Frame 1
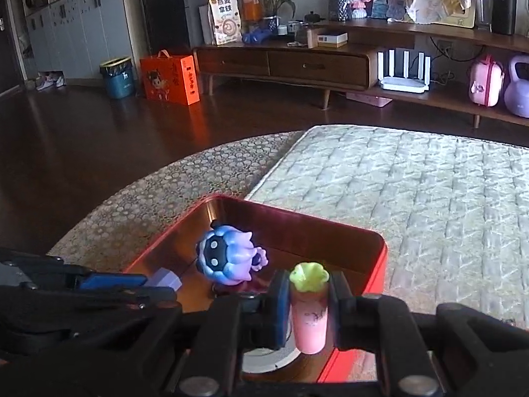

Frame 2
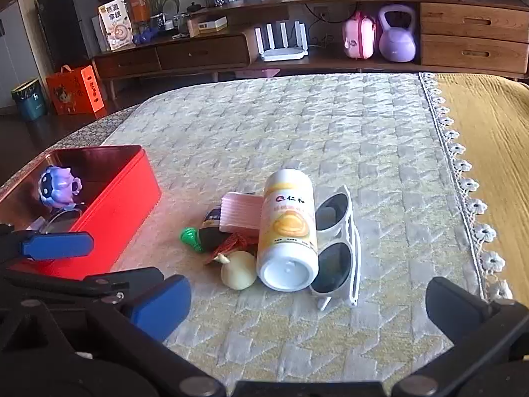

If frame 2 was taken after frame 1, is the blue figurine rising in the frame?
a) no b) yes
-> b) yes
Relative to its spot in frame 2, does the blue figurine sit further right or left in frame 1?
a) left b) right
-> b) right
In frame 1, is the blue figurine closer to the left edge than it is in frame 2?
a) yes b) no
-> b) no
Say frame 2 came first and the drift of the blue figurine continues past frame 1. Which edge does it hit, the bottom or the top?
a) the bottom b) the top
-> a) the bottom
